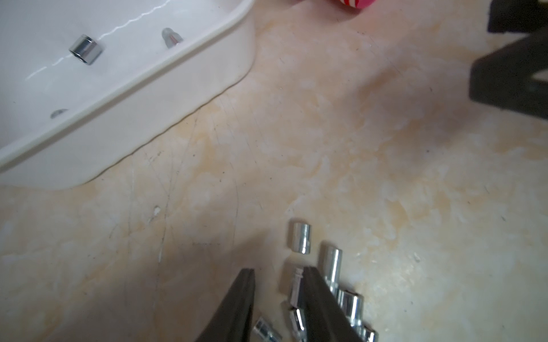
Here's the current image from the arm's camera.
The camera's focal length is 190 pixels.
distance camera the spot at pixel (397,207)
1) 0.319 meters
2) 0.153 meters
2)

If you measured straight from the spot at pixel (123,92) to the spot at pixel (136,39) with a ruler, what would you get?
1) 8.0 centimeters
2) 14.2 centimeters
2)

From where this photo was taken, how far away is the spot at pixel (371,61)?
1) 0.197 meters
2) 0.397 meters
1)

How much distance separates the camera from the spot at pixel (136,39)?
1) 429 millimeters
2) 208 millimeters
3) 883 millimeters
2)

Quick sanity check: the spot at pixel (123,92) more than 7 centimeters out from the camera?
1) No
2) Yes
2)

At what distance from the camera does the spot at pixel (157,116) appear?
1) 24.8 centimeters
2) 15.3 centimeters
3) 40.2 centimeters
2)

